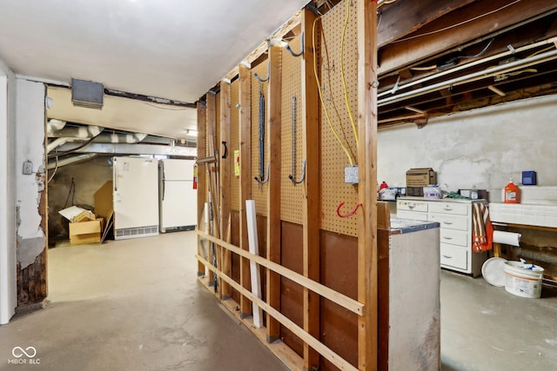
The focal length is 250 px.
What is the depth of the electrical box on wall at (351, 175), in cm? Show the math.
Endpoints: (351, 165), (351, 184)
Real size ≈ 10.2 cm
Size in the image = 184 - 165 = 19 px
Depth = focal length × real size / size in the image = 250 × 10.2 / 19 = 134.2 cm
